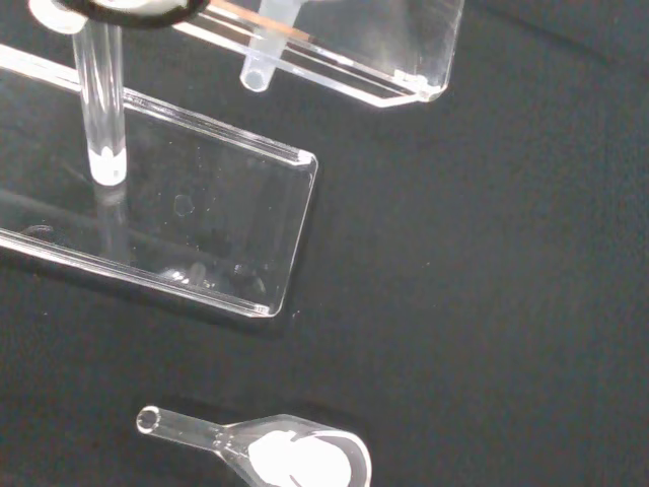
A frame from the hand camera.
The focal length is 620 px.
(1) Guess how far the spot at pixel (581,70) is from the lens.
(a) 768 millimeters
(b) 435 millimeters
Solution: b
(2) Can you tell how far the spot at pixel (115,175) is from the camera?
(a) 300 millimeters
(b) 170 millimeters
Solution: a
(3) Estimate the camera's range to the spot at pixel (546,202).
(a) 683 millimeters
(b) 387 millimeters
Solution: b
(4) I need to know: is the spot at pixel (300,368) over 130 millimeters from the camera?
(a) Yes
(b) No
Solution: a
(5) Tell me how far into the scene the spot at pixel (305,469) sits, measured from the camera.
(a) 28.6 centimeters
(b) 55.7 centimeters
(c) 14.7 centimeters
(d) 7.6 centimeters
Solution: a
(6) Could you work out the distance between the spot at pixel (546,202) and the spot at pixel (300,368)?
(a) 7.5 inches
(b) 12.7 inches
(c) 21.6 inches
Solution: a
